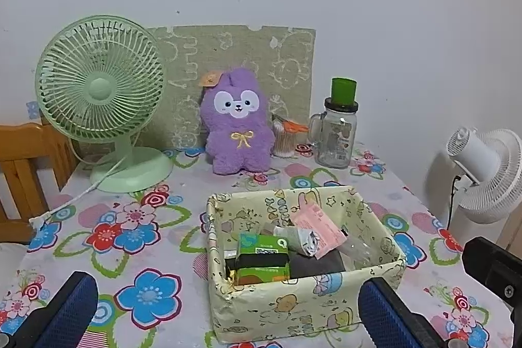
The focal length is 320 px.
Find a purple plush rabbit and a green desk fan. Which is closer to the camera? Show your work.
Purple plush rabbit: pixel (235, 107), depth: about 61.3 cm
Green desk fan: pixel (98, 77), depth: about 42.5 cm
Compare the depths: 42.5 < 61.3
Closer to the camera: green desk fan
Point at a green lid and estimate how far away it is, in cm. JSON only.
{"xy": [343, 88], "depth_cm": 57.7}
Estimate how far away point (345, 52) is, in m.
0.664
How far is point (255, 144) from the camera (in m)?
0.616
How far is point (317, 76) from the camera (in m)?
0.689
